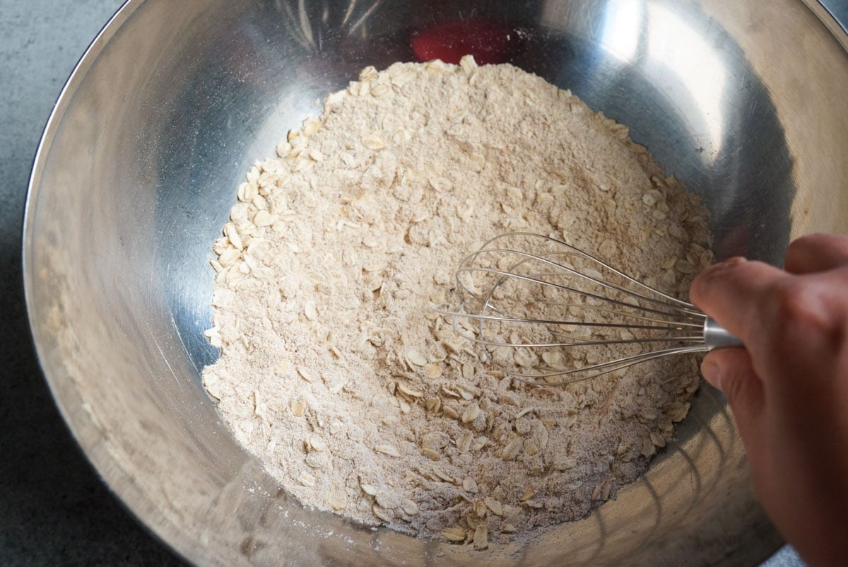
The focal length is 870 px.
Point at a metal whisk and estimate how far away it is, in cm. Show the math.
Pixel: (571, 312)
Edge pixels: (458, 288), (738, 345)
Size in the image = sqrt((738 - 458)**2 + (345 - 288)**2) = 286 px
Real size ~ 12.5 cm
Depth = focal length * real size / size in the image = 870 * 12.5 / 286 = 38.0 cm
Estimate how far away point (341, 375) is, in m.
0.370
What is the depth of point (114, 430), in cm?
31.2
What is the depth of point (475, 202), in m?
0.399
